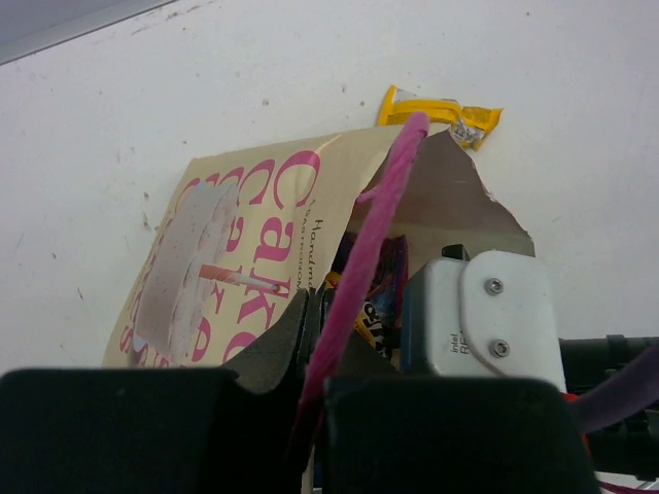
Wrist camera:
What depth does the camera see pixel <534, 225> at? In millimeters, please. Pixel <534, 225> sits about 444 millimeters away.
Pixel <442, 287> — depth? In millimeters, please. It's roughly 124 millimeters from the lens.
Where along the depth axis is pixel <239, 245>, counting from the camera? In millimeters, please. 224 millimeters or so.
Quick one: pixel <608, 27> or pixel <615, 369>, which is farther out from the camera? Pixel <608, 27>.
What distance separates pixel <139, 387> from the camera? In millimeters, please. Around 36 millimeters.
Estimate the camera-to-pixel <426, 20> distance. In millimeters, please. Somewhere near 477 millimeters.
